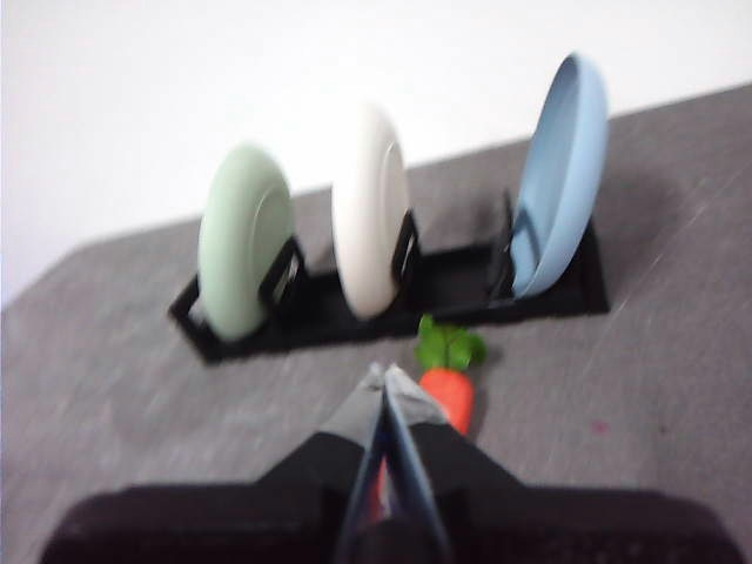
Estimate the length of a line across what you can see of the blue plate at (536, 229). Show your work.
True span: about 17.4 cm
Edges: (531, 295), (590, 63)
Span in the image = sqrt((590 - 531)^2 + (295 - 63)^2) = 239 px
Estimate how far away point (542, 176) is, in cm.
49.4
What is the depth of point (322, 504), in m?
0.057
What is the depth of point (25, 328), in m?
0.802
